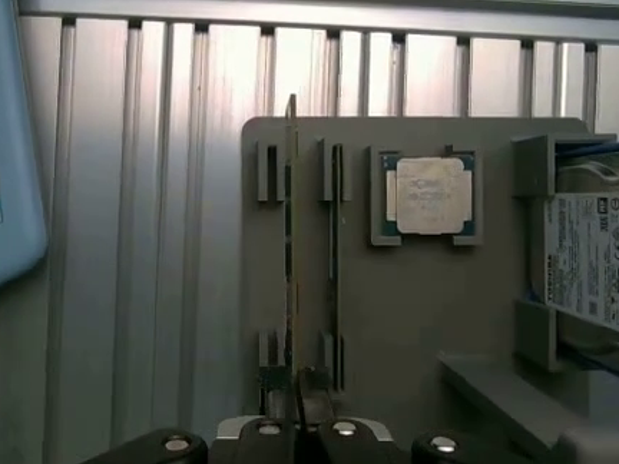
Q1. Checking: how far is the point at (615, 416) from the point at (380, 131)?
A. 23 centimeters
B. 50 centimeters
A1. A.

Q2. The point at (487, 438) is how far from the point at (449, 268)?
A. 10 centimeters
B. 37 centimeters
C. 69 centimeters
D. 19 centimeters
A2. A.

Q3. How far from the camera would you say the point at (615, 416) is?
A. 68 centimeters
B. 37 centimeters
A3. B.

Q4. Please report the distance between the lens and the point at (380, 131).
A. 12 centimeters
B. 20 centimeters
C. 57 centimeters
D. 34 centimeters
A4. D.

